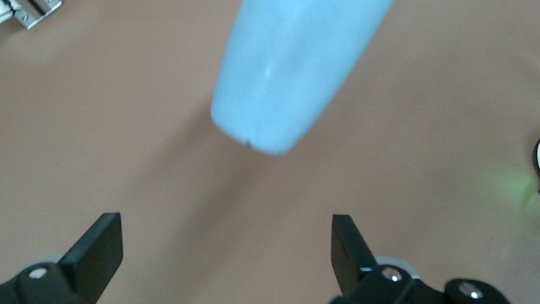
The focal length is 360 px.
jaw tip to the cup distance	152 mm
